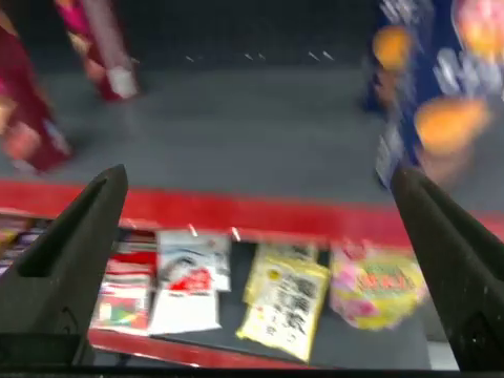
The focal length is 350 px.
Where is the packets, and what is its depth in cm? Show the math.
Pixel: (285, 294)
Opposite edges: (272, 346), (302, 261)
Apparent size = sqrt((302 - 272)^2 + (346 - 261)^2) = 90 px
Physical size ≈ 18.4 cm
Distance from the camera = focal length * physical size / apparent size = 350 * 18.4 / 90 = 71.6 cm
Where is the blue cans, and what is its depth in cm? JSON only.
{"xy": [432, 95], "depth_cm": 23.7}
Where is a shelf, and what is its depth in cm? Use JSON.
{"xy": [243, 125], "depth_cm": 43.2}
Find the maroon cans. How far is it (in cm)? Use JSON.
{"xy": [6, 95], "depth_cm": 32.4}
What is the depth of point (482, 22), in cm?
20.2
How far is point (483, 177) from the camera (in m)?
0.319
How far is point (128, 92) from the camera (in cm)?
52.0
